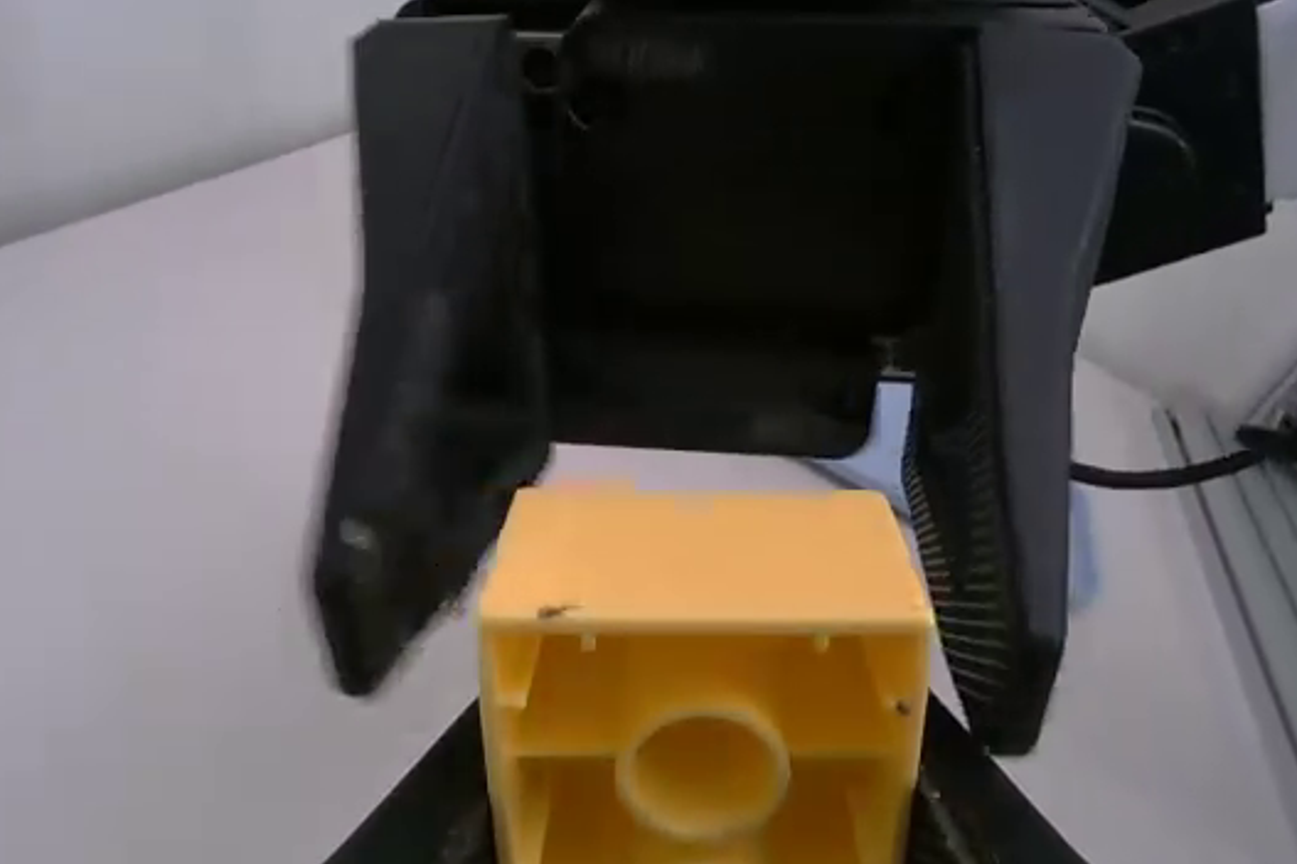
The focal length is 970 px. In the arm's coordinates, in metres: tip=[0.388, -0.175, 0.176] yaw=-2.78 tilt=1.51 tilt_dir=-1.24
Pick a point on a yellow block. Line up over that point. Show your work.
Yellow block: pixel (705, 560)
Going straight down, the gripper lands at: (700, 729)
Error right in the image ≈ -0.010 m
Error up in the image ≈ -0.007 m (measured in the arm's xy plane; from this camera angle, the point appears above the landing spot)
Image right, in the arm's axes = (cos(yaw), sin(yaw)) = (cos(-2.78), sin(-2.78)) = (-0.935, -0.354)
Image up, in the arm's axes = (-sin(yaw), cos(yaw)) = (0.354, -0.935)
Move = error right · image right + error up · image up = -0.010 · (-0.935, -0.354) + (-0.007) · (0.354, -0.935) = (0.007, 0.010) m
New position = tip + move = (0.388, -0.175) + (0.007, 0.010) = (0.395, -0.165) m
Distance to move = √(0.007² + 0.010²) = 0.012 m
Lined up to begin with (within 0.02 m)? 0.012 < 0.02, so yes
